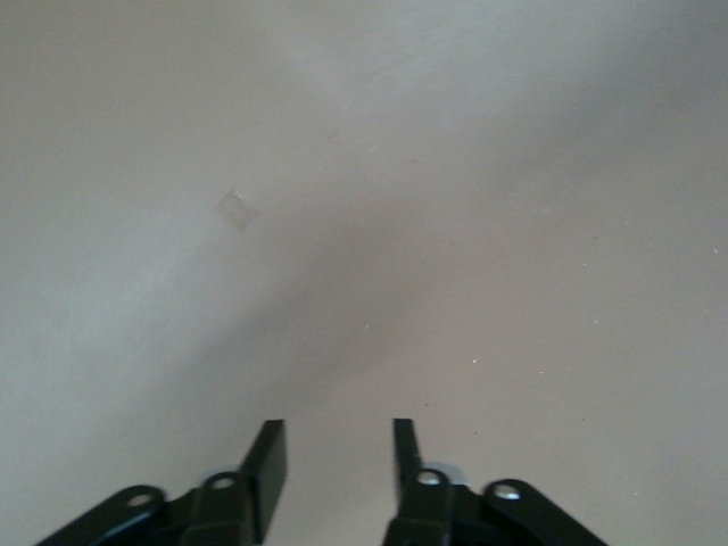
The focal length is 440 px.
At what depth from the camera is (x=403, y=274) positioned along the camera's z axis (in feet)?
1.20

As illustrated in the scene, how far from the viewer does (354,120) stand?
1.075 feet

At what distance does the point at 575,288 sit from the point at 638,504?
25.8 centimetres

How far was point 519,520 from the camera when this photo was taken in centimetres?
9.8

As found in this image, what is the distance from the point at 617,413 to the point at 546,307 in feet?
0.45

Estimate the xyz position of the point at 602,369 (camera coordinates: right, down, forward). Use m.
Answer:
(0.213, 0.083, 0.397)

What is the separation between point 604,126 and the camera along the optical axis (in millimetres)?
329

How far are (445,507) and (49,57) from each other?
1.269 ft

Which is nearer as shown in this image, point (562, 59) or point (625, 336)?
point (562, 59)

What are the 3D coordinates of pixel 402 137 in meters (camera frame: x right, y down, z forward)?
(0.026, -0.106, 0.332)

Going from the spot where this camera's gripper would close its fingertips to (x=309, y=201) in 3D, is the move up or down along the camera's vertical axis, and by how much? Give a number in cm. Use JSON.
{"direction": "up", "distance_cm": 12.2}

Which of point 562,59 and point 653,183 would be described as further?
point 653,183

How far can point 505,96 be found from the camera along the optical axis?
32.2cm

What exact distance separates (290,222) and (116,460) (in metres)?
0.30

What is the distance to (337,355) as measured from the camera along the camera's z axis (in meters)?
0.39

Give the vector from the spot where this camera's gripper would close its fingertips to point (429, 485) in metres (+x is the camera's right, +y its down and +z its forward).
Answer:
(0.026, -0.009, -0.051)

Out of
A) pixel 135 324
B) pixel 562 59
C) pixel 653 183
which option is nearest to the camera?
pixel 562 59

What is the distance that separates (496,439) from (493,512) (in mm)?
345

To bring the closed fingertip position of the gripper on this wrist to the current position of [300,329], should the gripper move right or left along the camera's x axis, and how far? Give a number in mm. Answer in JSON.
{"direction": "left", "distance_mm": 48}

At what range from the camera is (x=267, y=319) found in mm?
380

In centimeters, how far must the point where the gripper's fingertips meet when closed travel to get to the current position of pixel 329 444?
27.8

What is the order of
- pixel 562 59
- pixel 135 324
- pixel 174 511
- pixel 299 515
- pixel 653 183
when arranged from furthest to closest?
pixel 299 515
pixel 135 324
pixel 653 183
pixel 562 59
pixel 174 511

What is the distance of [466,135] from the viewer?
331 mm

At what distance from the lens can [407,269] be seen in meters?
0.36

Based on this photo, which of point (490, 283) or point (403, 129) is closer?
point (403, 129)

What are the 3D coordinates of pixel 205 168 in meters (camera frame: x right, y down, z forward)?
(-0.125, -0.084, 0.339)

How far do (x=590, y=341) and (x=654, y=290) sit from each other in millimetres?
67
